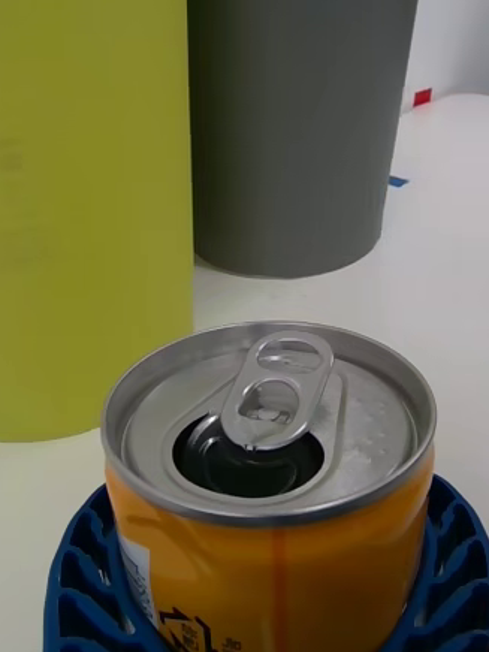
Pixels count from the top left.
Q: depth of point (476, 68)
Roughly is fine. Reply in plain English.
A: Its depth is about 79 cm.
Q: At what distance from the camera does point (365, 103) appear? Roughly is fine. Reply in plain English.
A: The depth is 36 cm.
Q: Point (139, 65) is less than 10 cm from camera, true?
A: no
